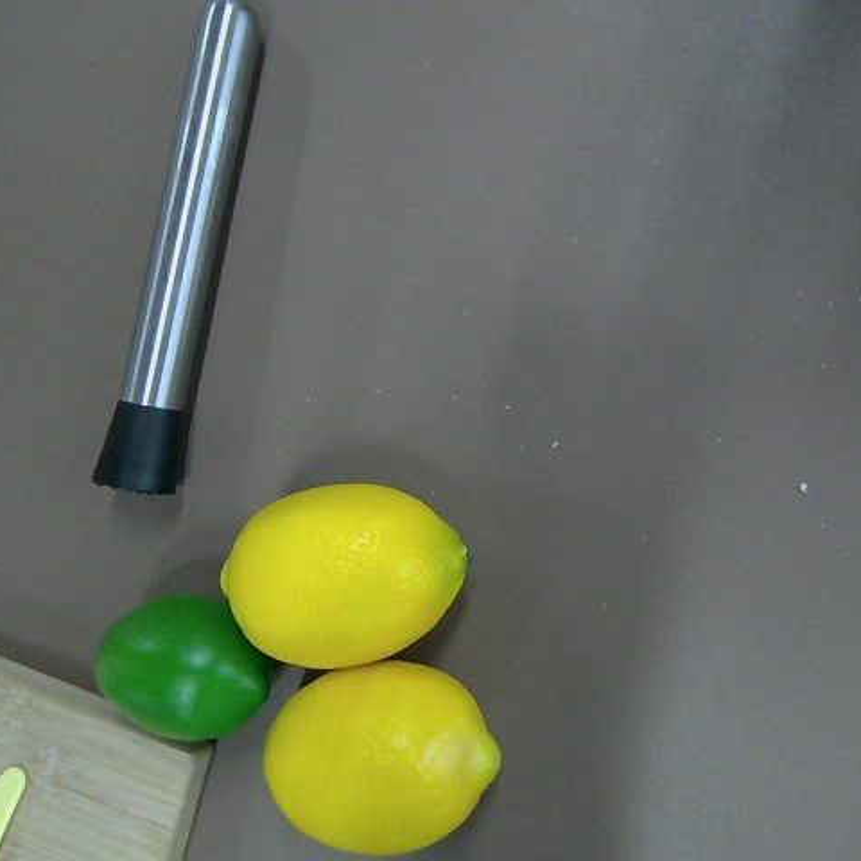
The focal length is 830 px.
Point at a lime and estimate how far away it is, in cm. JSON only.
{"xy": [180, 668], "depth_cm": 30.4}
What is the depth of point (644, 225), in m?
0.330
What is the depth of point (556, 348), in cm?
33.4
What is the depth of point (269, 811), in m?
0.346
